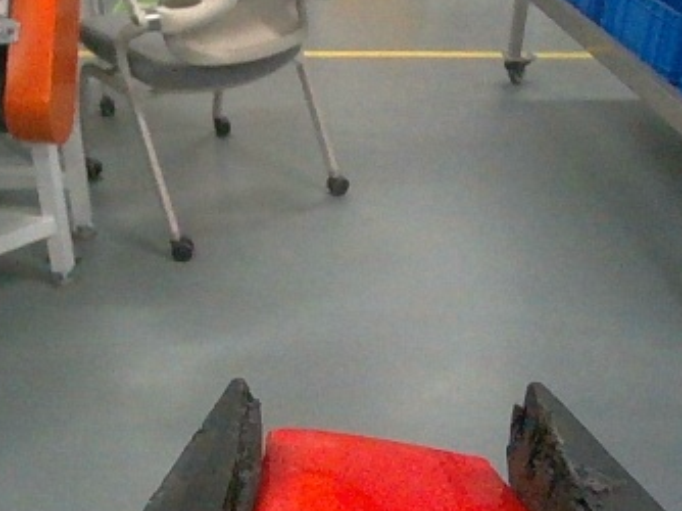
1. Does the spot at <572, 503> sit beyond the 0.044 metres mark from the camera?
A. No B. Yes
B
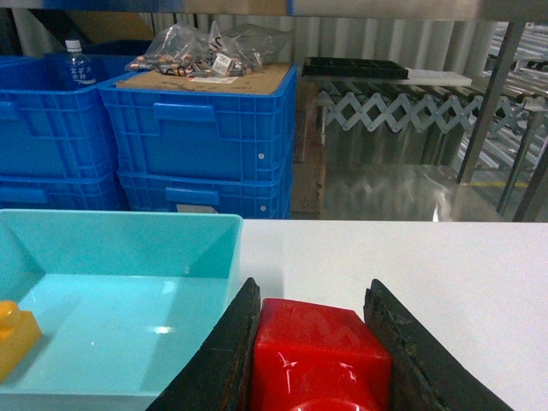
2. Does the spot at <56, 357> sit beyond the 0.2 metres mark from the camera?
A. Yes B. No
A
